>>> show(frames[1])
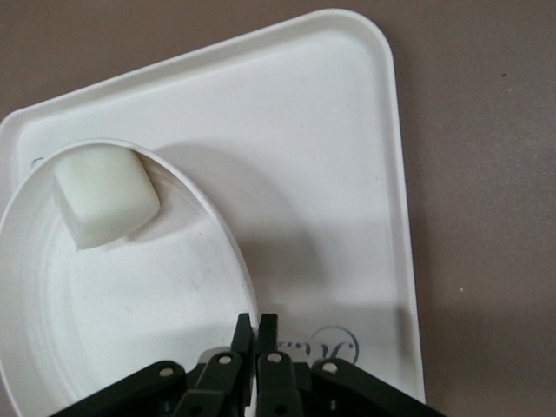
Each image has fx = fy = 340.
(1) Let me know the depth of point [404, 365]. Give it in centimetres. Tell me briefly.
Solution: Looking through the camera, point [404, 365] is about 16.1 cm away.
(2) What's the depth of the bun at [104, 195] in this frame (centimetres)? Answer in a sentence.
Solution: The range from the camera to the bun at [104, 195] is 16.9 cm.
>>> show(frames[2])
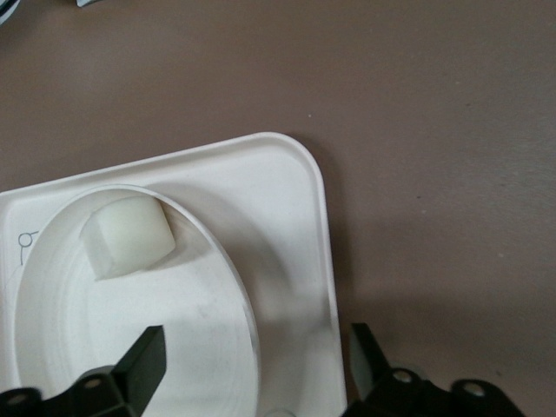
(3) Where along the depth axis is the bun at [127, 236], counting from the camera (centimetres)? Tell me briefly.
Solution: The depth of the bun at [127, 236] is 19.1 cm.
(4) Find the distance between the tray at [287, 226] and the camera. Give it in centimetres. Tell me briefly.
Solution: The camera depth at the tray at [287, 226] is 19.2 cm.
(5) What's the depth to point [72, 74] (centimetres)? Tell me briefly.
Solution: The distance from the camera to point [72, 74] is 26.8 cm.
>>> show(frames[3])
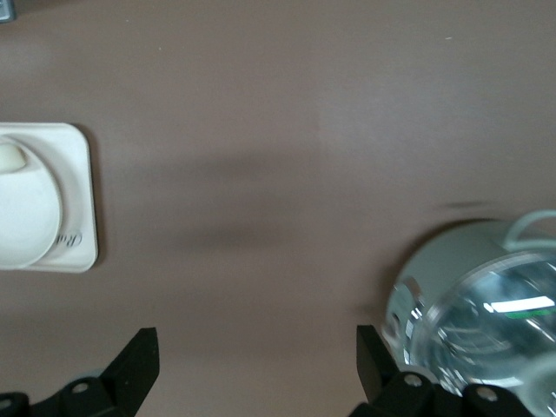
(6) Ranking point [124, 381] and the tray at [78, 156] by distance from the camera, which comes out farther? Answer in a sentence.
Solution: Of the two, point [124, 381] and the tray at [78, 156], the farther is the tray at [78, 156].
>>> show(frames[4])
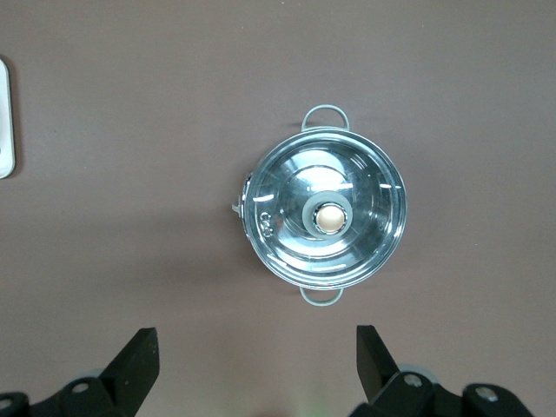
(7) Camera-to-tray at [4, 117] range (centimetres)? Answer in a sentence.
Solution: The z-distance from the camera to the tray at [4, 117] is 60.3 cm.
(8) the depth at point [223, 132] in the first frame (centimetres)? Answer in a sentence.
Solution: The photo places point [223, 132] in the first frame at a depth of 19.9 cm.
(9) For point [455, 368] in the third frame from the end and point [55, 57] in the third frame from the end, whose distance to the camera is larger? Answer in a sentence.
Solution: Ranking point [455, 368] in the third frame from the end and point [55, 57] in the third frame from the end by depth, the farther comes out as point [55, 57] in the third frame from the end.
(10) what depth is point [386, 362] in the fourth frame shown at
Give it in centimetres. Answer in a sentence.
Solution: Point [386, 362] in the fourth frame shown is at a depth of 11.6 cm.
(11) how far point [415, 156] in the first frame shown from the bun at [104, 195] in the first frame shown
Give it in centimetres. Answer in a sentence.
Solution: distance from point [415, 156] in the first frame shown to the bun at [104, 195] in the first frame shown is roughly 15.5 cm
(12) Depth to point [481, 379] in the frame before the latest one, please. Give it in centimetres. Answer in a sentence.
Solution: Seen from the camera, point [481, 379] in the frame before the latest one lies at a depth of 37.1 cm.
